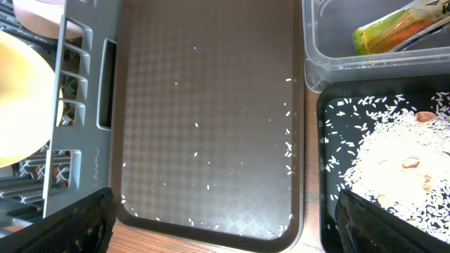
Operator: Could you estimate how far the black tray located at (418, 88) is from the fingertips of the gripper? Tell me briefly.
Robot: I estimate 10.4 in.
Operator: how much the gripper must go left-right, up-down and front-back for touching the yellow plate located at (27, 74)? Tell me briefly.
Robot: You'd move 11.4 in left, 0.1 in up and 10.2 in forward.
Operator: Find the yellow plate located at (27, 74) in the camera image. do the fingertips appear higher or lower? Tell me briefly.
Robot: The fingertips are lower in the camera image.
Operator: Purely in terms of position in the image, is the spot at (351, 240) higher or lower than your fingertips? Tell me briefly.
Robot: In the image, the spot at (351, 240) appears lower than the fingertips.
